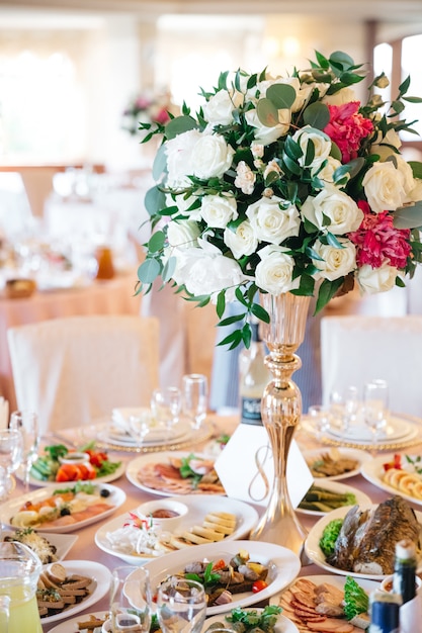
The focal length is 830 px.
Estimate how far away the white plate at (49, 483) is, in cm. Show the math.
Endpoints: (29, 480), (125, 470)
True size ≈ 23.6 cm
Size in the image = √((125 − 29)² + (480 − 470)²) = 97 px
Depth = focal length × true size ÷ size in the image = 830 × 23.6 ÷ 97 = 201.9 cm
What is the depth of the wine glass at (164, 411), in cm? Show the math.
Endpoints: (167, 387), (167, 430)
True size ≈ 11.9 cm
Size in the image = 430 − 387 = 43 px
Depth = focal length × true size ÷ size in the image = 830 × 11.9 ÷ 43 = 229.7 cm
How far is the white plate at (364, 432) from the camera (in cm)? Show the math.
Endpoints: (323, 433), (418, 426)
True size ≈ 26.3 cm
Size in the image = √((418 − 323)² + (433 − 426)²) = 95 px
Depth = focal length × true size ÷ size in the image = 830 × 26.3 ÷ 95 = 229.8 cm
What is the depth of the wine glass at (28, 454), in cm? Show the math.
Endpoints: (22, 411), (28, 488)
True size ≈ 18.5 cm
Size in the image = √((28 − 22)² + (488 − 411)²) = 77 px
Depth = focal length × true size ÷ size in the image = 830 × 18.5 ÷ 77 = 199.4 cm
